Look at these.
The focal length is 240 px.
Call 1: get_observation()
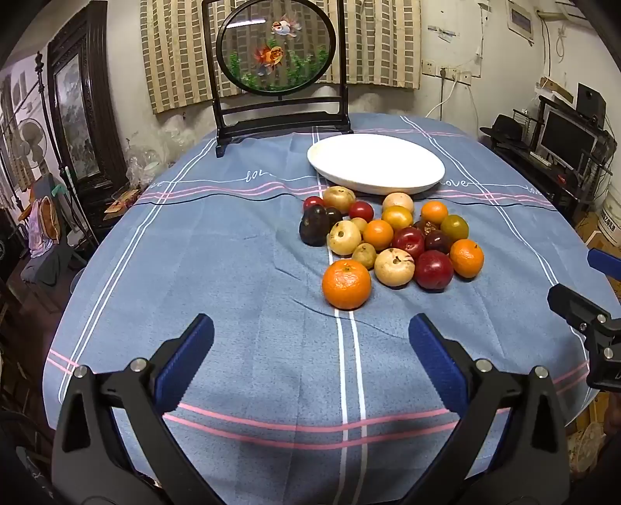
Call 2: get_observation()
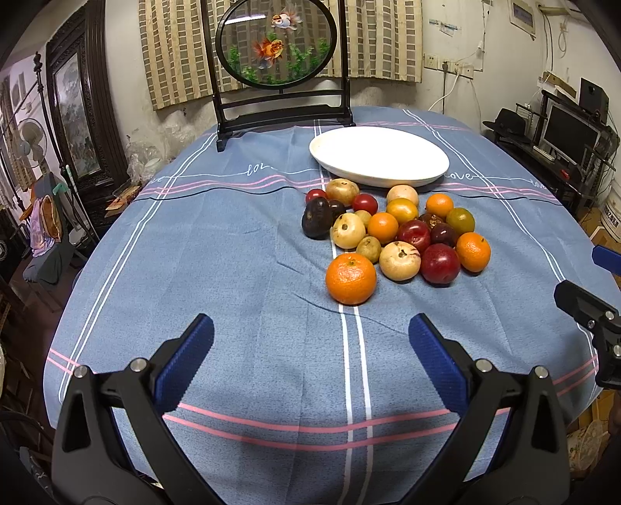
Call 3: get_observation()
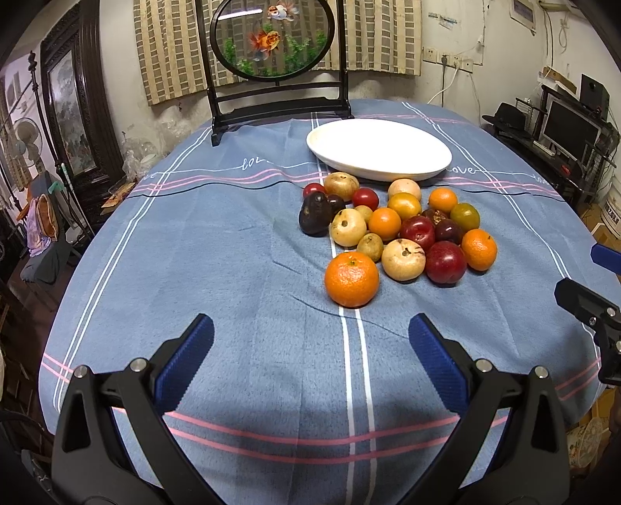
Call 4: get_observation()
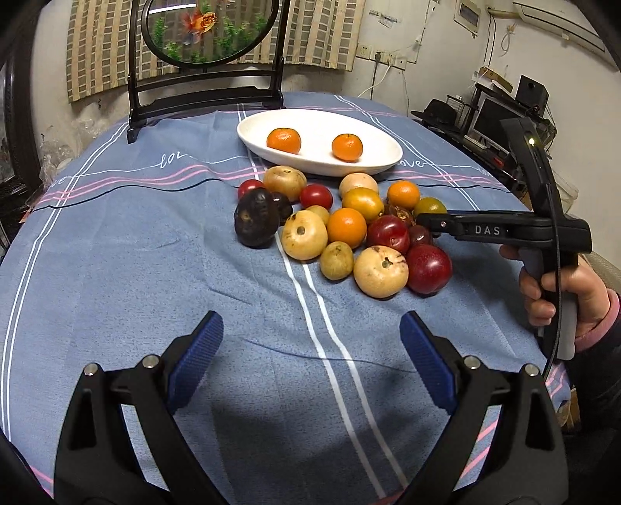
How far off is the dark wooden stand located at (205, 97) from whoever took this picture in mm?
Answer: 428 mm
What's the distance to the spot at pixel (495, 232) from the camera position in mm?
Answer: 139 mm
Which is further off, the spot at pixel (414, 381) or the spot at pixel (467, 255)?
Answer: the spot at pixel (467, 255)
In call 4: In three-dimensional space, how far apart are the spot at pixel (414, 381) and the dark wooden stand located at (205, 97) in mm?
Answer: 605 mm
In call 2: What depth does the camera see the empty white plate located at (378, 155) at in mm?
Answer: 430 mm
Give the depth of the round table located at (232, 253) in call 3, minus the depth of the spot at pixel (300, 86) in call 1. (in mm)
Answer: -270 mm
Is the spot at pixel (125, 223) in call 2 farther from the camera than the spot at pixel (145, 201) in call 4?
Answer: yes
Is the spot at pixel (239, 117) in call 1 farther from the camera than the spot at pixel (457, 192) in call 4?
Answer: yes
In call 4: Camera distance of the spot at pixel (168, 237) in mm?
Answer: 185 mm
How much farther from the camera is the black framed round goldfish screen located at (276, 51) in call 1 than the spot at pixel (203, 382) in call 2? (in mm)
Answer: 290 mm
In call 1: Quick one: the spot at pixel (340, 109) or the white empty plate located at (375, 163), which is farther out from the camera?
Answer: the spot at pixel (340, 109)
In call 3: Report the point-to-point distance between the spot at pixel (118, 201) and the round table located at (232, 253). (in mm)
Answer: 1158 mm
